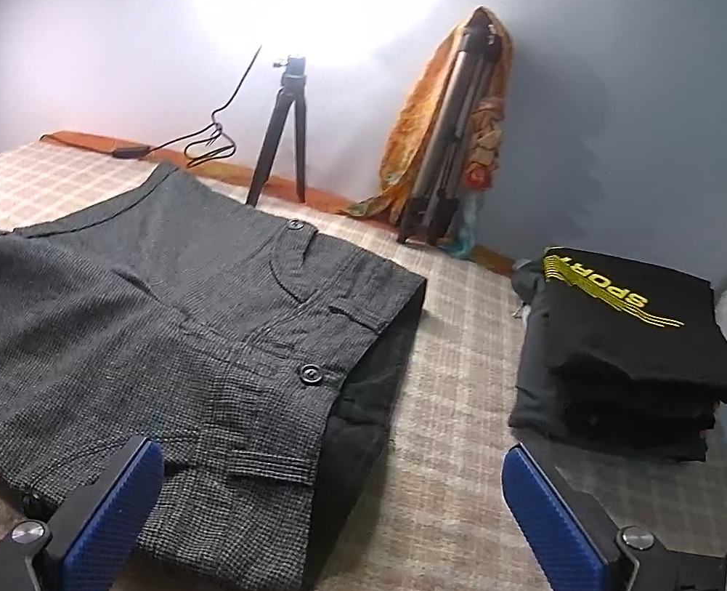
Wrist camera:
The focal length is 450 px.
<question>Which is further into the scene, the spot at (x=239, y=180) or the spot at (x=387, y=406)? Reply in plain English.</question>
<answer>When the spot at (x=239, y=180) and the spot at (x=387, y=406) are compared by camera distance, the farther is the spot at (x=239, y=180).</answer>
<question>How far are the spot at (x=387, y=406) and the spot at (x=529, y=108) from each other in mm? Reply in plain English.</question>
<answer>The vector from the spot at (x=387, y=406) to the spot at (x=529, y=108) has a length of 437 mm.</answer>
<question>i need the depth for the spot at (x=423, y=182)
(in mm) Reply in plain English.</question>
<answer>Relative to the camera, the spot at (x=423, y=182) sits at a depth of 552 mm.</answer>
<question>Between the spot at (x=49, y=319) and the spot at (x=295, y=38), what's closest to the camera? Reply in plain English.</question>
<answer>The nearer to the camera, of the spot at (x=49, y=319) and the spot at (x=295, y=38), is the spot at (x=49, y=319).</answer>
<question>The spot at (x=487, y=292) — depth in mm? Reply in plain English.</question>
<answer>The distance from the camera to the spot at (x=487, y=292) is 551 mm.</answer>
